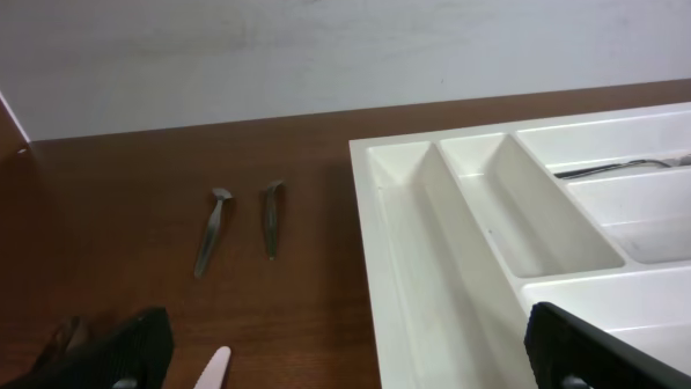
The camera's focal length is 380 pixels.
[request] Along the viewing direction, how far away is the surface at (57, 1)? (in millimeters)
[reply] 528mm.
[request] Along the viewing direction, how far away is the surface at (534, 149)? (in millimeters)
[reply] 408mm.
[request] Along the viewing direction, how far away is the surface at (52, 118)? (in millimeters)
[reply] 617mm.
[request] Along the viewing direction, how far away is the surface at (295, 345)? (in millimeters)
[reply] 274mm.
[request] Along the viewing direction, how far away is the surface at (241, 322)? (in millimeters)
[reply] 295mm.
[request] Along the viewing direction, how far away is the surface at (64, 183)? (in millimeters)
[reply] 505mm.
